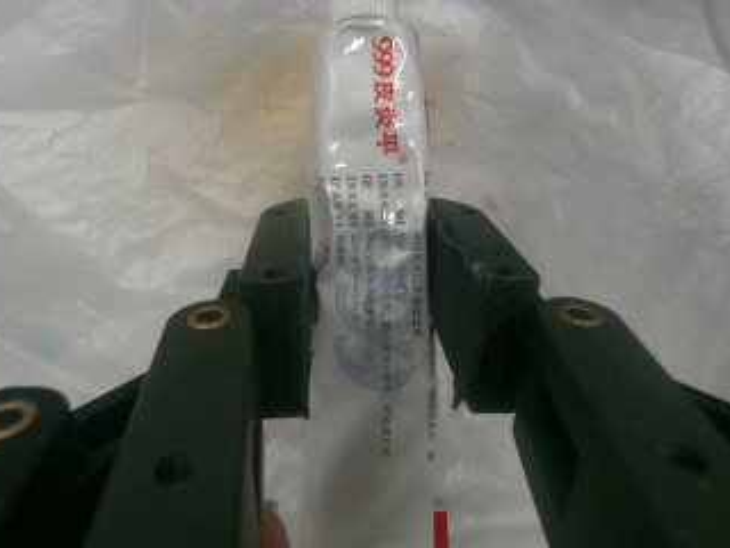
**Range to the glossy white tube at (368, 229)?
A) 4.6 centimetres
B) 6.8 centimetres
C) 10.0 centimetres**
C

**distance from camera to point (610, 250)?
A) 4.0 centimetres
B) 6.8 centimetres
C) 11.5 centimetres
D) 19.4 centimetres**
D

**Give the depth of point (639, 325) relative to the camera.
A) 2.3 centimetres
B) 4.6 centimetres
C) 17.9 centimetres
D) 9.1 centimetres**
C

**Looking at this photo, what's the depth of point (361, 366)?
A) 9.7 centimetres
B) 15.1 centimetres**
A

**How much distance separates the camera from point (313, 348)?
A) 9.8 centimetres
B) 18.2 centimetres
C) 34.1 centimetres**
A

